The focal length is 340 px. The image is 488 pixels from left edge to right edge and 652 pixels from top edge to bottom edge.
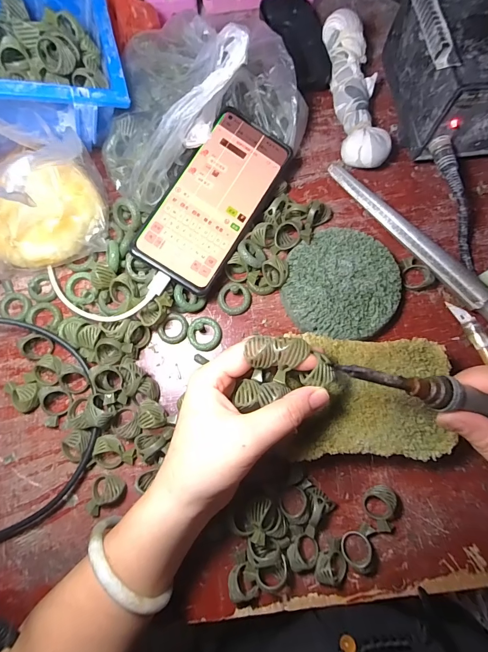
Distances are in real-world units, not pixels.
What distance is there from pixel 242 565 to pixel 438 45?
449 mm

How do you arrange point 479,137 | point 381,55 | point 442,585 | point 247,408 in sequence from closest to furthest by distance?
point 247,408
point 442,585
point 479,137
point 381,55

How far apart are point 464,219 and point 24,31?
15.84 inches

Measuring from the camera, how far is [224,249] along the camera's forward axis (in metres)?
0.300

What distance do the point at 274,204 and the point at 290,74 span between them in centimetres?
11.1

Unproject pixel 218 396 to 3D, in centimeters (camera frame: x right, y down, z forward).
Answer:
(-1.7, 4.6, 22.4)

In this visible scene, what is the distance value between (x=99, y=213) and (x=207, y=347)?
155 mm

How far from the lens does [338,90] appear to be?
0.346 metres

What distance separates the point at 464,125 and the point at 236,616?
0.453m

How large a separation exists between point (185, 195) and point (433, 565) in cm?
37.0

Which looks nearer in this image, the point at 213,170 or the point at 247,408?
the point at 247,408

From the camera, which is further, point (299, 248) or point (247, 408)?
point (299, 248)

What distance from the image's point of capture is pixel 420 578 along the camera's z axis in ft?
0.907

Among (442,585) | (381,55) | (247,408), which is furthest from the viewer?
(381,55)

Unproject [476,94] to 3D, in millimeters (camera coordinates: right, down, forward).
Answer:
(187, -185, 275)

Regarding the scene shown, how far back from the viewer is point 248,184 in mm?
309

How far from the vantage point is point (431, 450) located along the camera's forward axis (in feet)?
0.854

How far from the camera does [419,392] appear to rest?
20.9 cm

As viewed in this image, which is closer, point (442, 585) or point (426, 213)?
point (442, 585)

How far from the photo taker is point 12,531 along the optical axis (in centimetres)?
28.0

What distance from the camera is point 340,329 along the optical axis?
0.970 feet

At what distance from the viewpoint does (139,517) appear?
0.706 feet

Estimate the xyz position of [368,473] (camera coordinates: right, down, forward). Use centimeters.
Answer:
(10.6, 12.6, 29.2)
